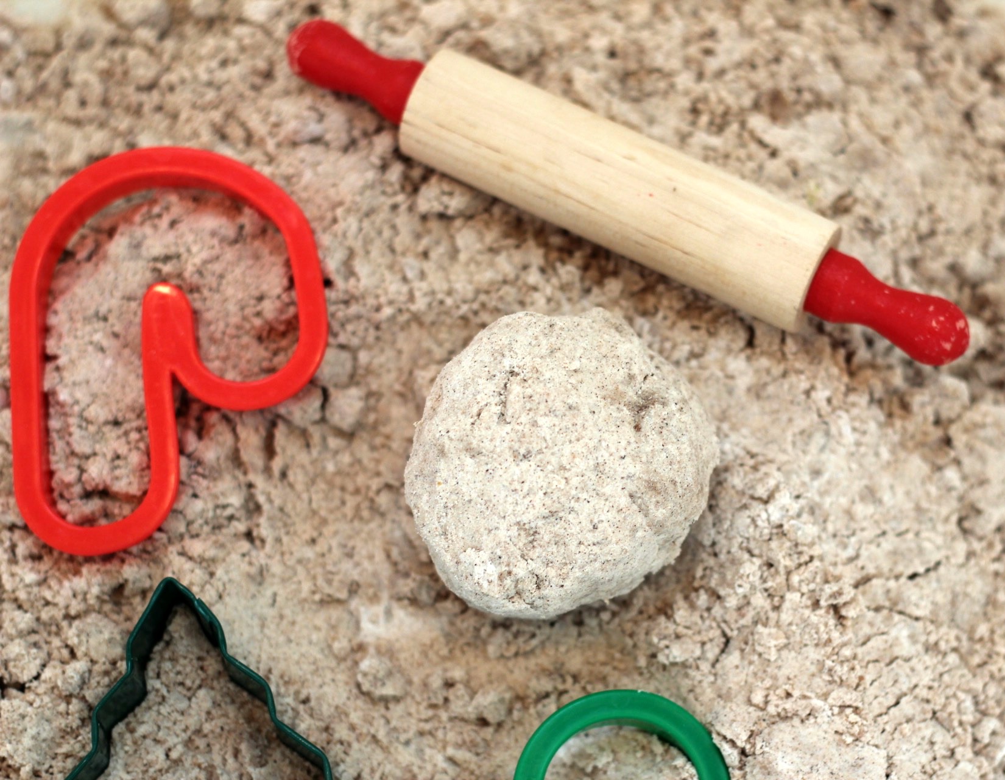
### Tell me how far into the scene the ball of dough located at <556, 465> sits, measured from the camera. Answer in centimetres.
I'd say 36.0 centimetres.

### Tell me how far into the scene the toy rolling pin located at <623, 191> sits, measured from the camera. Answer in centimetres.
I'd say 39.6 centimetres.

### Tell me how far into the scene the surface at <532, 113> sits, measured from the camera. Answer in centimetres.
I'd say 40.2 centimetres.

